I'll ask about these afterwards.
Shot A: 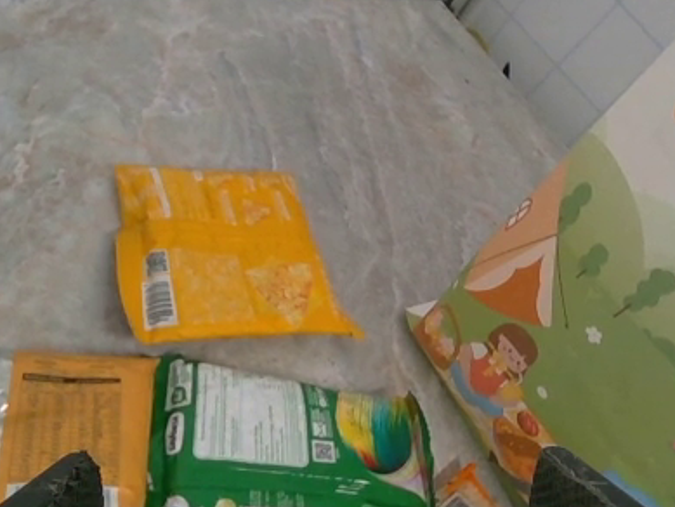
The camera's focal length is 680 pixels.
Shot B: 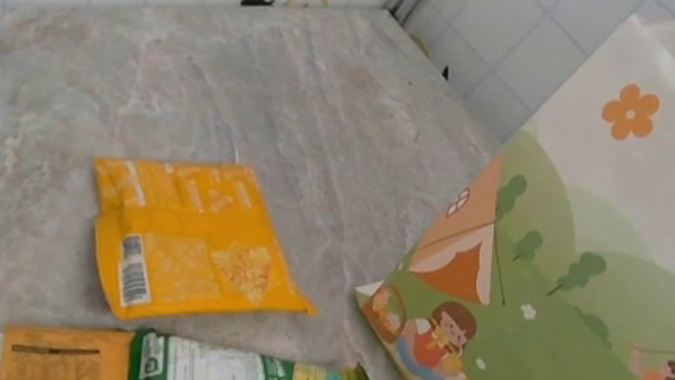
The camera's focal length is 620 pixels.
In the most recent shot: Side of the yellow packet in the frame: left.
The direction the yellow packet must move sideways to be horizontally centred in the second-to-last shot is right.
